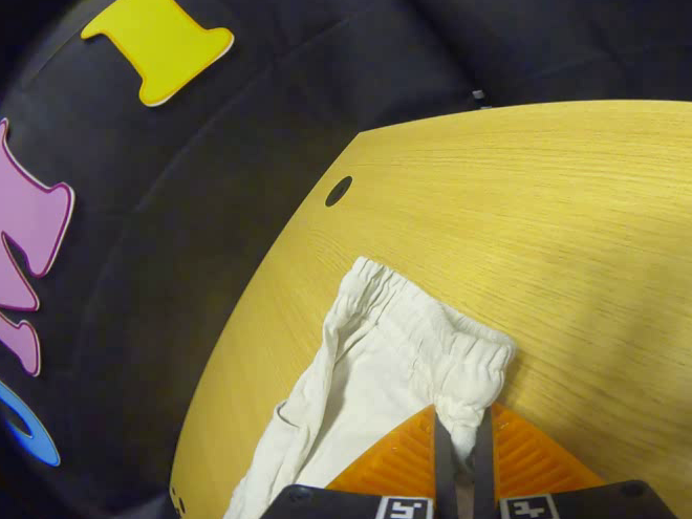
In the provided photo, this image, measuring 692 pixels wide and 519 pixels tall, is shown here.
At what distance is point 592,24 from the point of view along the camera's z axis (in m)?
0.272

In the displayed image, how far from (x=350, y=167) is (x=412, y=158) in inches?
6.05

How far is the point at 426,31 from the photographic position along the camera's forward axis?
0.509m

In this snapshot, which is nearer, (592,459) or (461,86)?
(592,459)

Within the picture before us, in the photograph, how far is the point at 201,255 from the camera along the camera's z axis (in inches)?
19.67

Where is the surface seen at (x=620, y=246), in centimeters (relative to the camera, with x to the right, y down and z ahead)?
(12.2, -0.7, 11.4)

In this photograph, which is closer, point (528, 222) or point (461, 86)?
point (528, 222)

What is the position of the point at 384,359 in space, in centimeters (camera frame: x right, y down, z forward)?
(1.8, 6.1, 17.5)

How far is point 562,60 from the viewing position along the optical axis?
36.0cm

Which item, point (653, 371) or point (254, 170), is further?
point (254, 170)

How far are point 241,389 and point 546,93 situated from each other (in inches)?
26.81

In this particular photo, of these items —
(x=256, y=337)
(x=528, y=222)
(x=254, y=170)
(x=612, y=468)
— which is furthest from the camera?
(x=254, y=170)

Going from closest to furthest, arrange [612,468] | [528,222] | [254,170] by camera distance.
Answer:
[612,468] → [528,222] → [254,170]

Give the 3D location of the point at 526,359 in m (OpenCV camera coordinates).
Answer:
(0.076, 0.051, 0.124)

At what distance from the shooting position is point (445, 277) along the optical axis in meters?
0.198

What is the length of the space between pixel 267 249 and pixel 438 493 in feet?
1.730

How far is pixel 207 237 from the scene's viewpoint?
0.497 m

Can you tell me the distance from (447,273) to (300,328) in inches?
6.80

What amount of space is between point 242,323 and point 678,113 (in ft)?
1.806

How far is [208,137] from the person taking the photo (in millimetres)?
439

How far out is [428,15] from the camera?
18.10 inches

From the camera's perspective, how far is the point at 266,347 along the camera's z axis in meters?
0.360

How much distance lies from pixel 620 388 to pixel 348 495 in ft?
0.340
